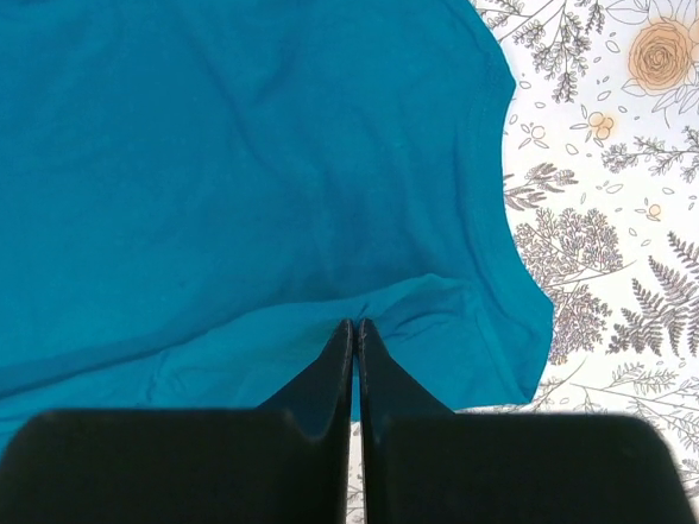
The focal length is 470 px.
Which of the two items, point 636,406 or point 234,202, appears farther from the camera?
point 636,406

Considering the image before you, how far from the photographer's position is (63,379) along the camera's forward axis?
0.983 ft

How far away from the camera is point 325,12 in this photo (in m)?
0.263

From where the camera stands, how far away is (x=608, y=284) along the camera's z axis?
11.95 inches

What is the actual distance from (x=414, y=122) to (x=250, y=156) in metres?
0.099

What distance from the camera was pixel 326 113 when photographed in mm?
274

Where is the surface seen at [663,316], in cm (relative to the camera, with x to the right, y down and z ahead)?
(21.4, 3.7, 31.0)

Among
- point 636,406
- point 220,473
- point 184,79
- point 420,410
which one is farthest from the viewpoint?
point 636,406

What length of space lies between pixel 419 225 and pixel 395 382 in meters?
0.204

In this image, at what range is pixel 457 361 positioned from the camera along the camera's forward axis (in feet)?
1.001

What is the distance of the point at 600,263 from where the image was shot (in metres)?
0.300

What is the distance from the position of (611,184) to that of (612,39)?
3.36 inches

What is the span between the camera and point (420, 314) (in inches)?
11.79

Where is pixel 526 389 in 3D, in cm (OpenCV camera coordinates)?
(11.9, 8.6, 30.9)

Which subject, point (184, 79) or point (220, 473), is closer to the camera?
point (220, 473)

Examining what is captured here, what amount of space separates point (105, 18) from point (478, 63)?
21.0 cm

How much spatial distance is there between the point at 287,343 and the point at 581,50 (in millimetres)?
252

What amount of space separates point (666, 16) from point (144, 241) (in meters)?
0.339

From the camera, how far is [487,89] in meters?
0.274

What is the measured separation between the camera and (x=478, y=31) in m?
0.265

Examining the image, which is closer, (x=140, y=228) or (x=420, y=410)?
(x=420, y=410)

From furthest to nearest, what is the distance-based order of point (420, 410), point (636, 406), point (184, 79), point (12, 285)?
1. point (636, 406)
2. point (12, 285)
3. point (184, 79)
4. point (420, 410)

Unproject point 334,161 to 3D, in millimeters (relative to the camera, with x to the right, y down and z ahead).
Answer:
(-9, -60, 280)
